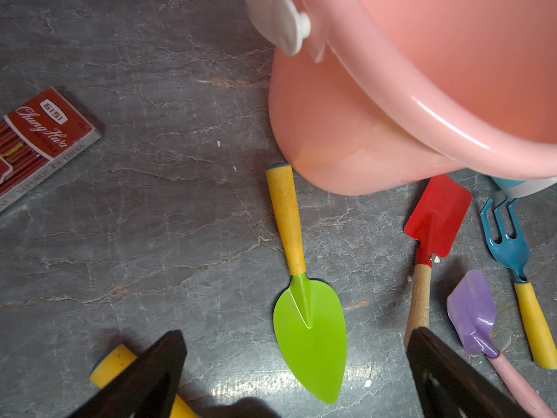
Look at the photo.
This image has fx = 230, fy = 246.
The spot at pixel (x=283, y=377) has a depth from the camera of 23 centimetres.
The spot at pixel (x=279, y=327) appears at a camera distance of 23 centimetres.
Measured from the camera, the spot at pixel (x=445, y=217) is 28 centimetres away.
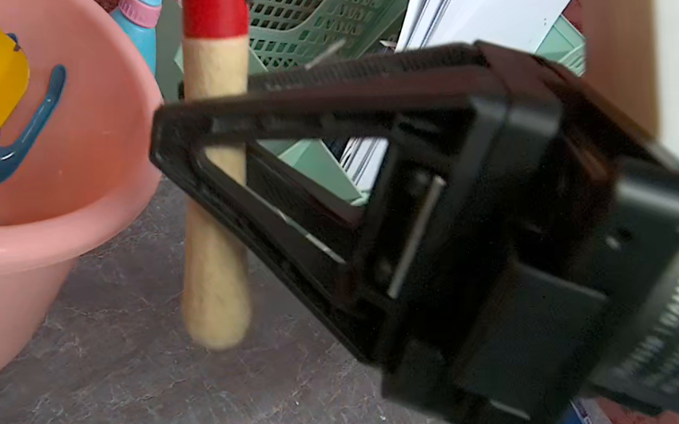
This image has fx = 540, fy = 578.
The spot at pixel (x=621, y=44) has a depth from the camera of 12 centimetres.
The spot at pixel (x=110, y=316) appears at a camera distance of 38 centimetres.
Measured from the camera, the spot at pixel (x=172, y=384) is 38 centimetres away.
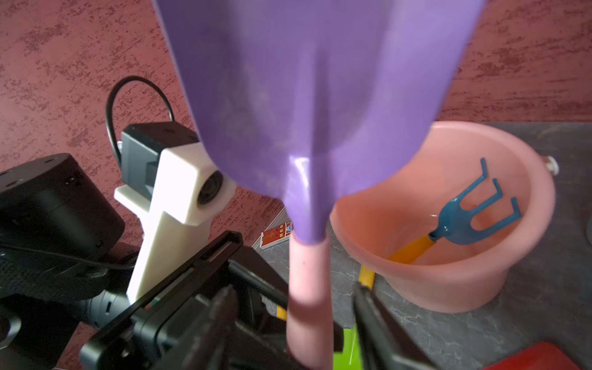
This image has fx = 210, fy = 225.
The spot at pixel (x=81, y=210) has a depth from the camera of 13 centimetres.
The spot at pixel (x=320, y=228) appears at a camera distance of 8 centimetres.
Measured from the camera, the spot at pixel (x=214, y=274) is 12 centimetres away.
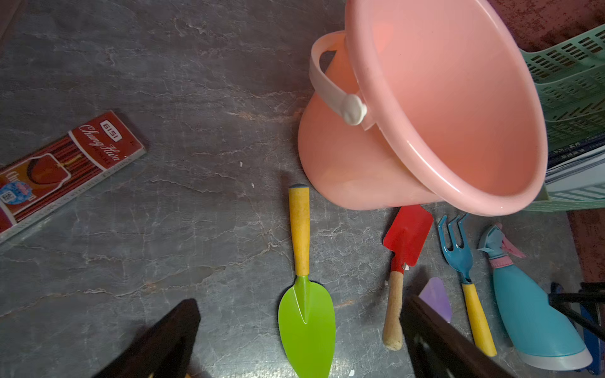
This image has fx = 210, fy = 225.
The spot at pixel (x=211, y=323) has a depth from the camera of 22 centimetres.
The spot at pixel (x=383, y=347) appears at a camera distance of 29 centimetres.
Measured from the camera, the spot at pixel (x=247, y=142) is 28 centimetres away.
